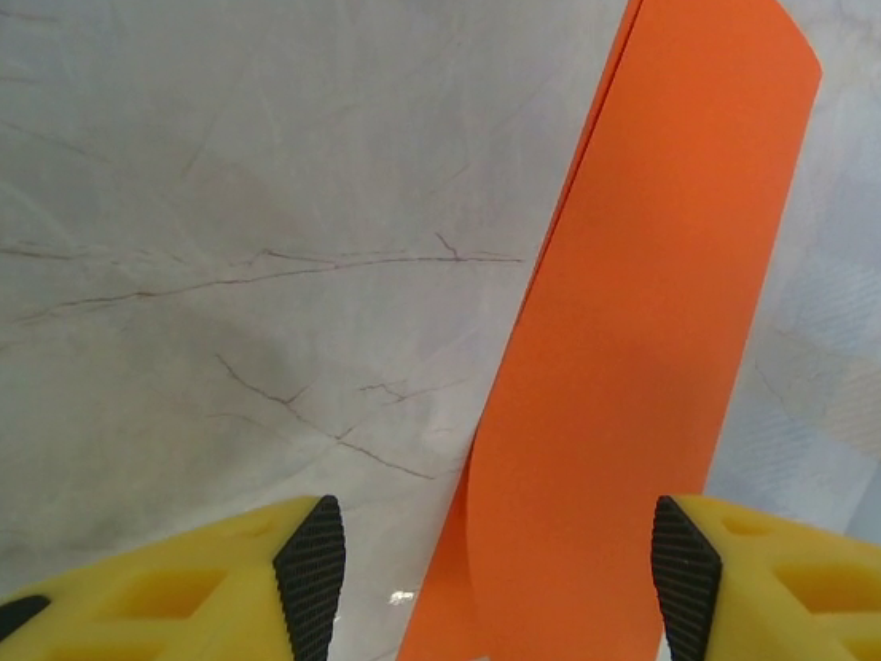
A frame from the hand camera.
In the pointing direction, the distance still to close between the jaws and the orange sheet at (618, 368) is 77 mm.
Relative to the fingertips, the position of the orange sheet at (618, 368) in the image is higher.
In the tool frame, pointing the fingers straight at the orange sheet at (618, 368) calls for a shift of 34 mm to the right and 22 mm down.
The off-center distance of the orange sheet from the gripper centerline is 34 mm to the right.
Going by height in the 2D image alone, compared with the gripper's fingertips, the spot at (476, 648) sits lower.
